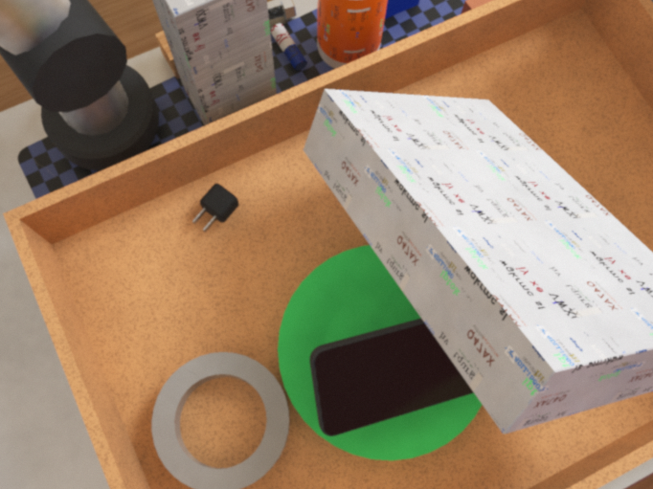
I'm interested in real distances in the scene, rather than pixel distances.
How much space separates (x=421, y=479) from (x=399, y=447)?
0.036 m

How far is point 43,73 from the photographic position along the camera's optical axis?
48.8 centimetres

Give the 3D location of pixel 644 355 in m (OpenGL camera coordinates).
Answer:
(0.190, -0.066, -0.407)

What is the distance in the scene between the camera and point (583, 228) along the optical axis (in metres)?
0.494

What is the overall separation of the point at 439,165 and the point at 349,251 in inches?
5.66

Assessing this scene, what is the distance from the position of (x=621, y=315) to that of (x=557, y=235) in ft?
0.245

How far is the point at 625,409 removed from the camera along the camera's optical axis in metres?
0.592

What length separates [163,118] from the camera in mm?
667

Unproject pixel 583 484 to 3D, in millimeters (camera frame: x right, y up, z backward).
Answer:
(191, -178, -505)

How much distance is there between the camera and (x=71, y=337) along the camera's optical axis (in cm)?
54.5

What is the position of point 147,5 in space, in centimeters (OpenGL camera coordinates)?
(-30.3, 40.6, -115.7)

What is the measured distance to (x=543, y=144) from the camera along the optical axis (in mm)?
665

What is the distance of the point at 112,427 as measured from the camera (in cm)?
54.0

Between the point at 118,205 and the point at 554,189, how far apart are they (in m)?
0.377

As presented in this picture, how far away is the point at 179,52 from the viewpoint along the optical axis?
548mm

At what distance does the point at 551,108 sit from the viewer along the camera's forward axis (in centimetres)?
67.7
